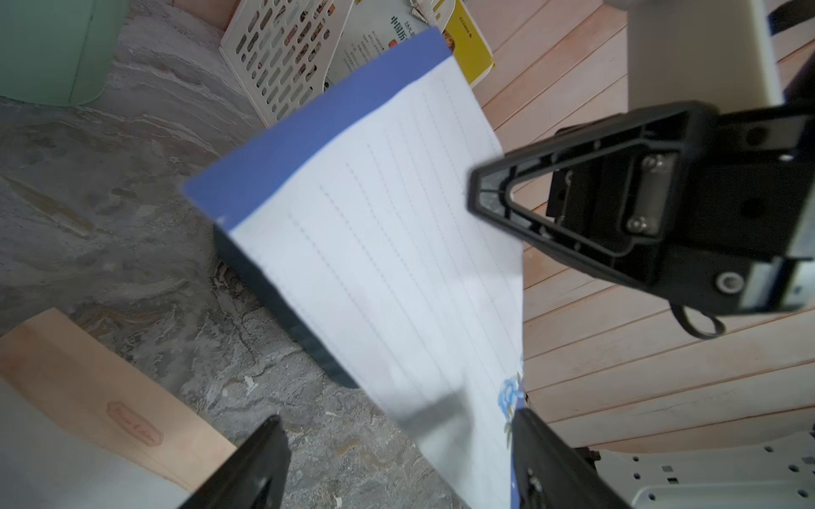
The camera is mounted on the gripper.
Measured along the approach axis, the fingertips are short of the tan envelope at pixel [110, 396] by 4.2 centimetres.
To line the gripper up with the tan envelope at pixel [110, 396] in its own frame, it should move 15.4 centimetres to the left and 4.1 centimetres down.
